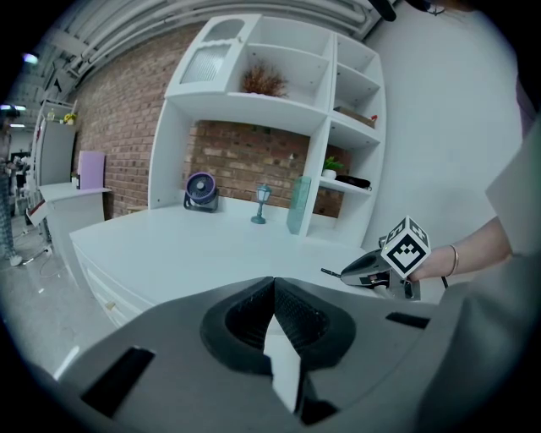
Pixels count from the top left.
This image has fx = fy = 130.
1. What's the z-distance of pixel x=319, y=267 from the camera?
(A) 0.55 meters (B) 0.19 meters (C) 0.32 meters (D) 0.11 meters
(C)
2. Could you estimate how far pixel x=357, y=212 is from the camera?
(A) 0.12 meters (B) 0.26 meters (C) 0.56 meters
(C)
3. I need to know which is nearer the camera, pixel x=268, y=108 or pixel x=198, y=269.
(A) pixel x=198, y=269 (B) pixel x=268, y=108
(A)
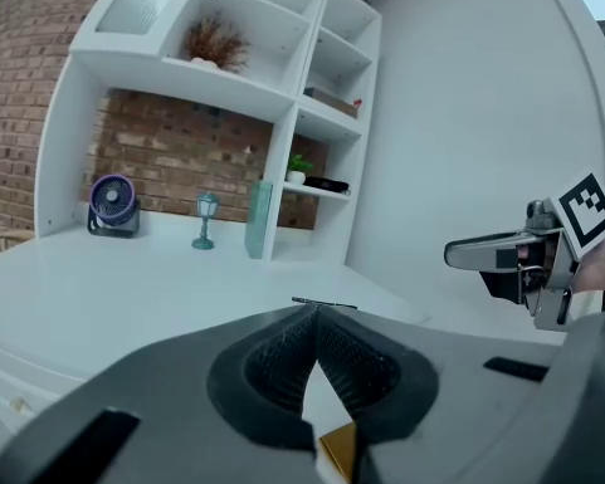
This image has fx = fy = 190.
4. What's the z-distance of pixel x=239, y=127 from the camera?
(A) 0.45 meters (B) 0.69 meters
(B)
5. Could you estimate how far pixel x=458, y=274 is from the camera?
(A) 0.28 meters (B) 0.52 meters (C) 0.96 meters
(B)
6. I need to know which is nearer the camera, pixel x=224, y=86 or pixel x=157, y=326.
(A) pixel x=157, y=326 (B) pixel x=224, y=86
(A)
